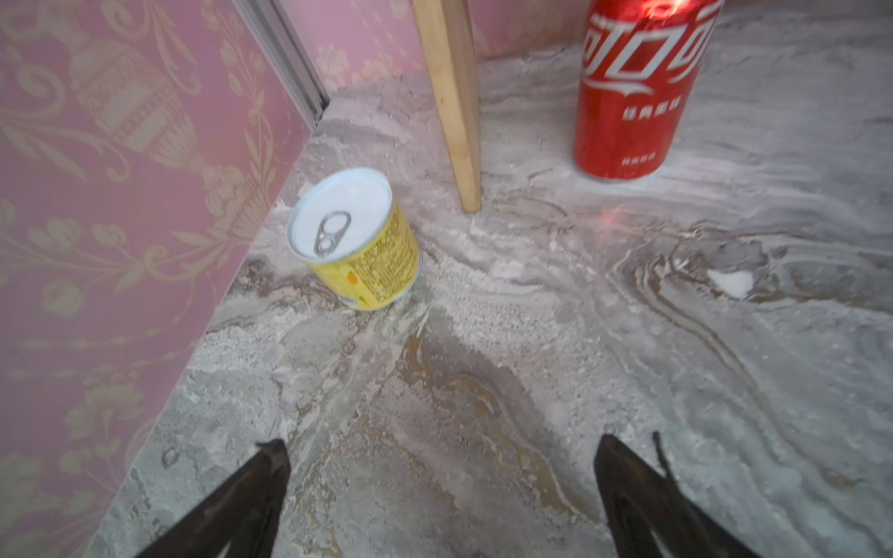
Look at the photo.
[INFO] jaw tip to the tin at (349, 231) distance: 14 centimeters
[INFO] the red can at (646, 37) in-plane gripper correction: 10 centimeters to the right, 12 centimeters up
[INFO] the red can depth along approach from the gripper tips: 13 centimeters
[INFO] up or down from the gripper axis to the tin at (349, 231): up
